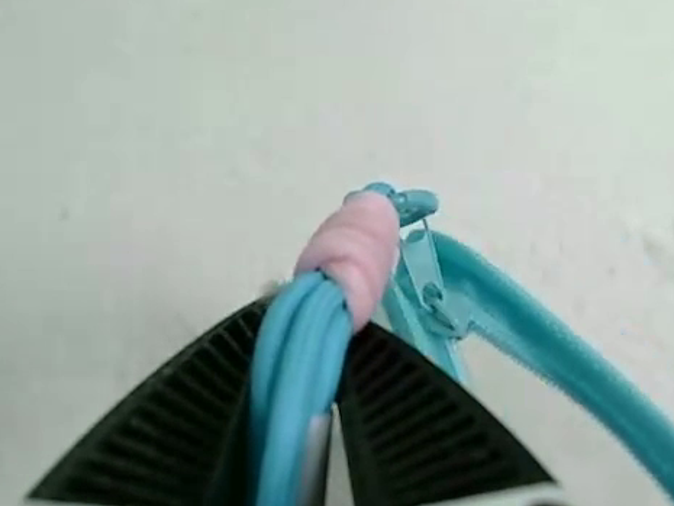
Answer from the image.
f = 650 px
Query: Please tell me whether pixel <364, 247> or the blue strap at <292, 409> is farther from the camera. Reply in plain English.
Result: That's pixel <364, 247>.
Query: How far off is the pink sleeve at <350, 251> from whoever took this picture in meters? Reply in plain English.
Result: Roughly 0.122 metres from the viewpoint.
Query: How much more distant from the viewpoint is pixel <641, 106> than pixel <460, 409> in meters? Reply in plain English.
Result: That's about 0.343 metres.
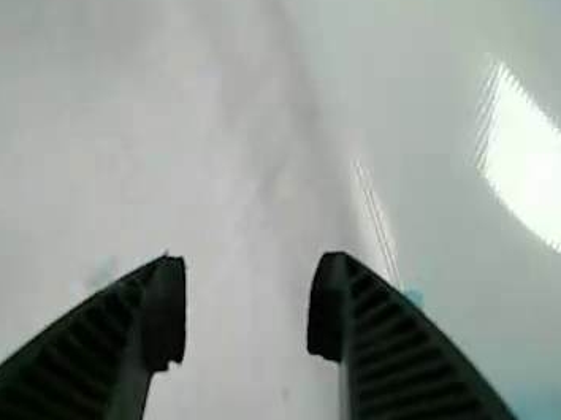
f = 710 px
Query: Please tell me whether pixel <162, 271> or pixel <531, 287> is farther from the camera. Reply in plain English.
Result: That's pixel <531, 287>.
Query: How far off is pixel <336, 309> from whoever took this picture in meters? Reply in plain English.
Result: Roughly 0.120 metres from the viewpoint.
Query: How much more distant from the viewpoint is the pouch at <477, 37> than pixel <439, 400> in meters? Reply in plain English.
Result: That's about 0.135 metres.
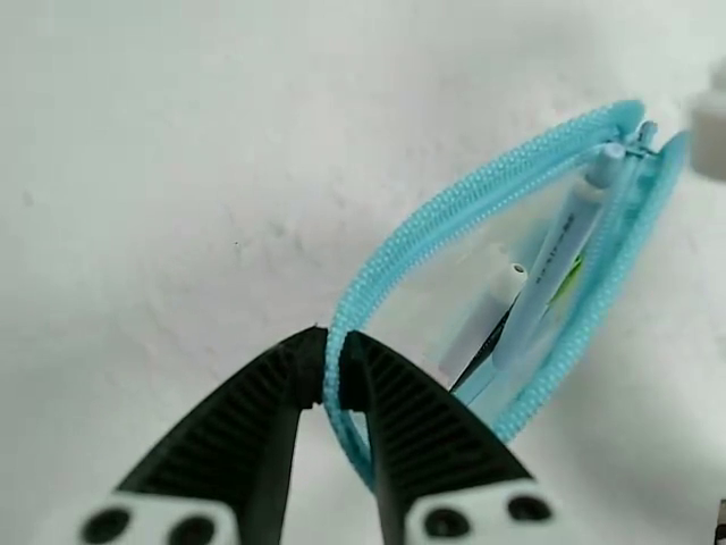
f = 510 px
Query: How far off is the table at <170, 170> from whoever took this picture in meters? Reply in plain English.
Result: Roughly 0.331 metres from the viewpoint.
Query: How much more distant from the viewpoint is pixel <295, 154> than pixel <271, 528> in meters? Reply in plain English.
Result: That's about 0.236 metres.
